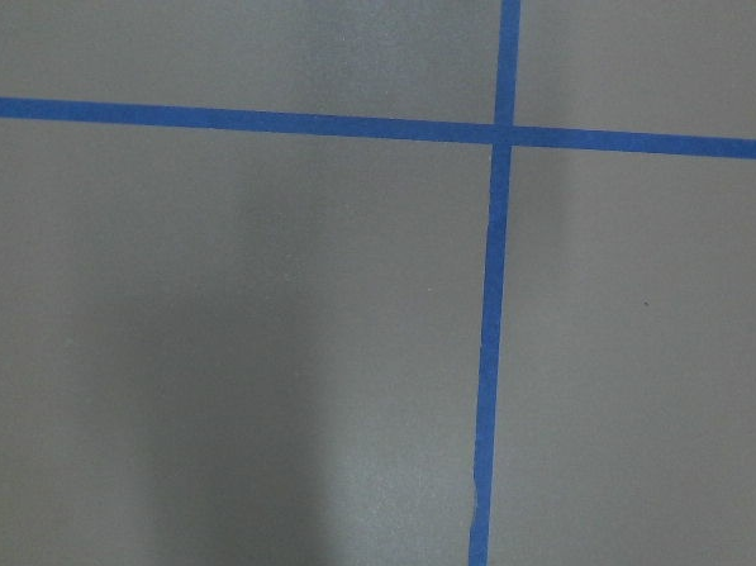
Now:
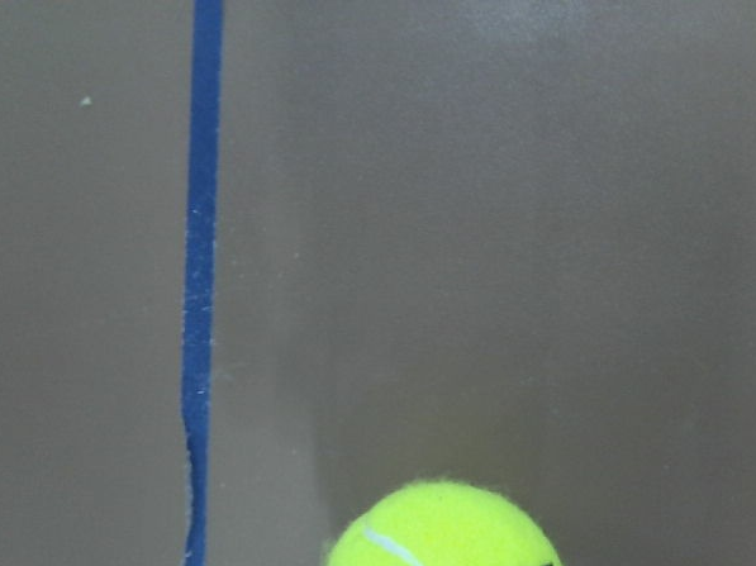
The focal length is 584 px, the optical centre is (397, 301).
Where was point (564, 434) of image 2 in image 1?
out of view
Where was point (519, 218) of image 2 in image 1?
out of view
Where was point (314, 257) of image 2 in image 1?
out of view
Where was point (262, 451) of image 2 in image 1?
out of view
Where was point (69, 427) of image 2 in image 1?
out of view
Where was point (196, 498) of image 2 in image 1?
out of view
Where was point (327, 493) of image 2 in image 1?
out of view
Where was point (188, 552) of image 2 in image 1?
out of view
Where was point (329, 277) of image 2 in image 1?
out of view
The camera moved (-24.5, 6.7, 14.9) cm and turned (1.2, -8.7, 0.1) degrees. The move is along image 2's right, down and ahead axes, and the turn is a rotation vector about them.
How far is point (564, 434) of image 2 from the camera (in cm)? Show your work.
Same point in image 1: out of view, so can't triangulate
Depth by eye ~ 18.2 cm
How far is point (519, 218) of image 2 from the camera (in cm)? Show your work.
Same point in image 1: out of view, so can't triangulate
Depth by eye ~ 18.0 cm
